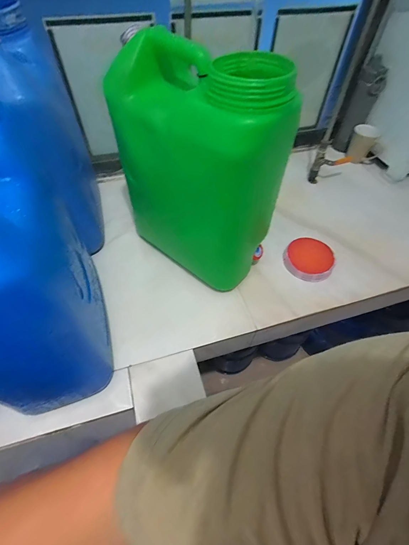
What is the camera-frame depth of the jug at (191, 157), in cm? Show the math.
Opposite edges: (202, 46), (202, 282)
Actual size parallel to the image plane ≈ 44.7 cm
Size in the image = 282 - 46 = 236 px
Focal length ≈ 280 px
Depth = focal length · actual size / size in the image = 280 · 44.7 / 236 = 53.0 cm
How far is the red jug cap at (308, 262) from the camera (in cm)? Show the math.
Opposite edges: (282, 258), (335, 258)
Actual size parallel to the image plane ≈ 13.0 cm
Size in the image = 335 - 282 = 53 px
Depth = focal length · actual size / size in the image = 280 · 13.0 / 53 = 68.7 cm
